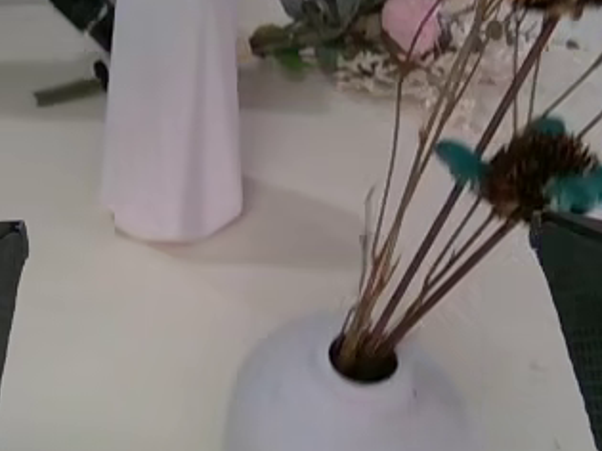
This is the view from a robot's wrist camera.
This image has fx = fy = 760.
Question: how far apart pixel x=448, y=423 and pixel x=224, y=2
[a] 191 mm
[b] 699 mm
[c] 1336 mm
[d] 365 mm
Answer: a

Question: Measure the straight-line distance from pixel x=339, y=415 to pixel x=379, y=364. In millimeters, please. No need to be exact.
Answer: 19 mm

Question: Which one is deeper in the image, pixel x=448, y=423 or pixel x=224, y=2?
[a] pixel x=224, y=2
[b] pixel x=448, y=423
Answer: a

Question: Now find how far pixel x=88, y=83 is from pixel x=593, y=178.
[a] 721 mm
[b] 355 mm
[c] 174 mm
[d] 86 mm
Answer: b

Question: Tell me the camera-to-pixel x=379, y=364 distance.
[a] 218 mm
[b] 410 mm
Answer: a

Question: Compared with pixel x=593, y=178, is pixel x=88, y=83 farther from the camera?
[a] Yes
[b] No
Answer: a

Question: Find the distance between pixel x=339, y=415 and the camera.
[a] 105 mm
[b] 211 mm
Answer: b

